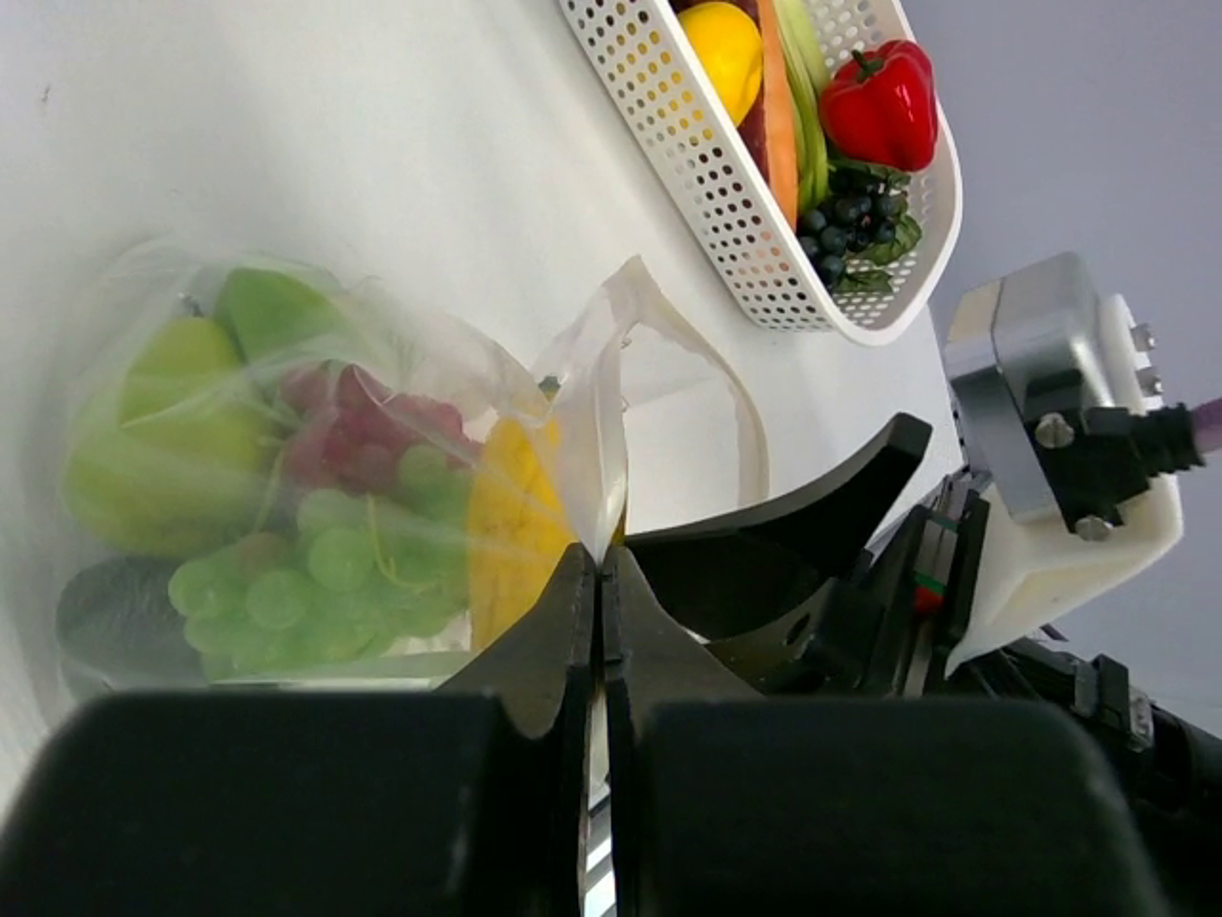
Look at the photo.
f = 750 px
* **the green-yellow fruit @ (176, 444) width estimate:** 8 cm.
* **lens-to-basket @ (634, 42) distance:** 41 cm.
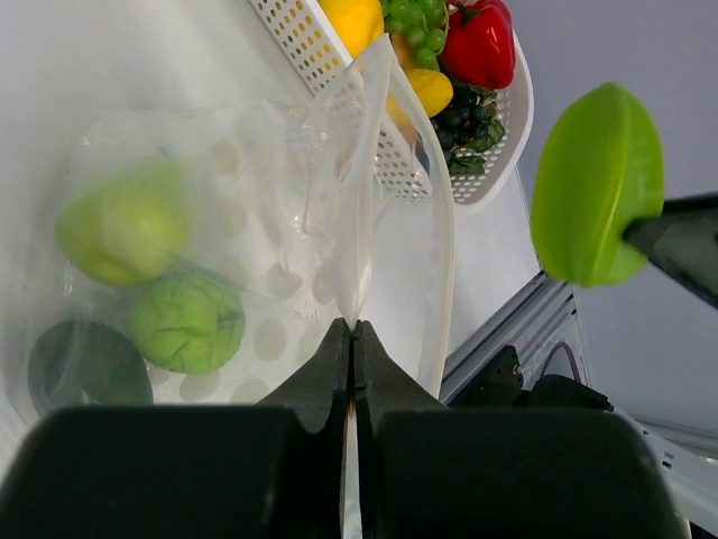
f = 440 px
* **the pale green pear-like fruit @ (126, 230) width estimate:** 8 cm.
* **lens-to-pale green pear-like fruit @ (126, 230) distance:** 27 cm.
